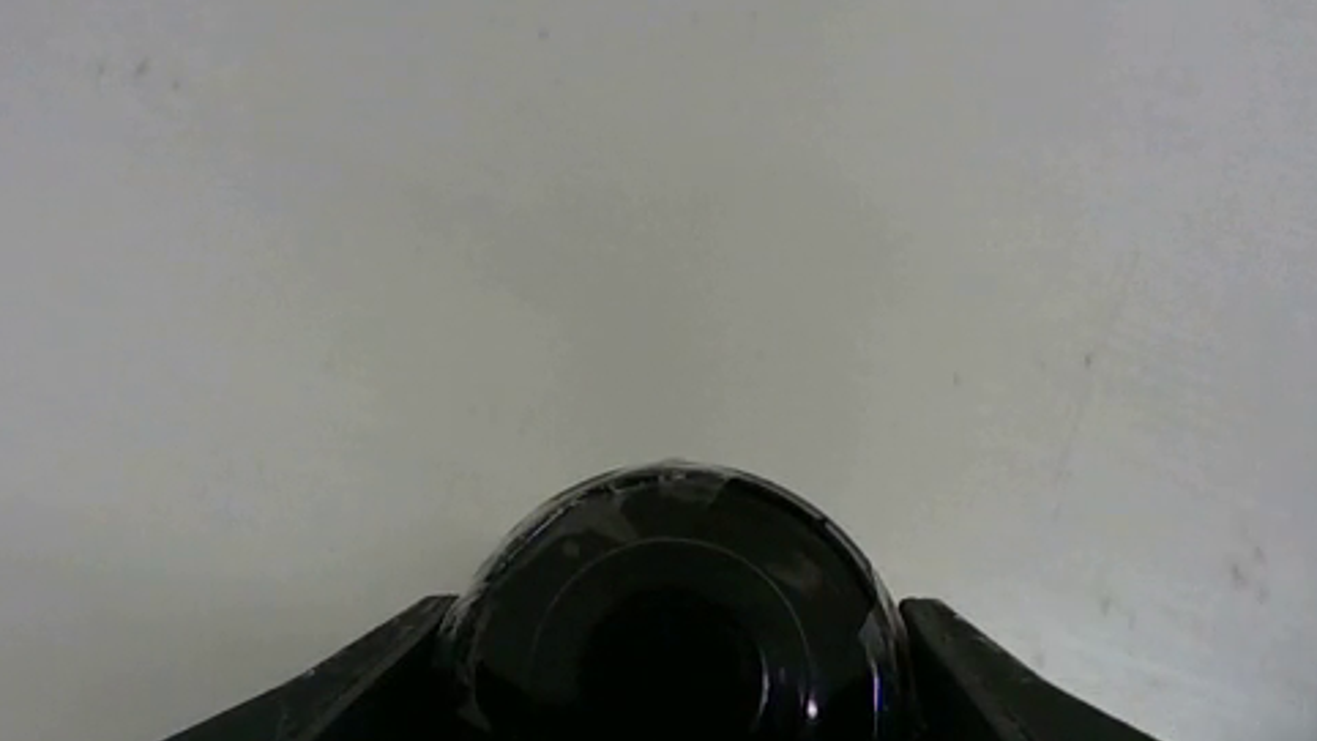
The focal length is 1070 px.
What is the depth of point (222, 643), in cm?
24.2
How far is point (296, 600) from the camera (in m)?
0.244
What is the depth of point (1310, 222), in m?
0.260
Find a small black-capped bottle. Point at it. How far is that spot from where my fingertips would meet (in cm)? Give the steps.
Where the fingertips would meet: pixel (680, 626), depth: about 14.9 cm
Small black-capped bottle: pixel (676, 649), depth: about 12.0 cm
Ahead = object depth - fingertip depth = 12.0 - 14.9 = -2.9 cm
Right of the fingertips: about 0.0 cm
Down from the fingertips: about -0.1 cm
Total distance = sqrt(ahead^2 + right^2 + down^2) = sqrt((-2.9)^2 + 0.0^2 + (-0.1)^2) = 2.9 cm
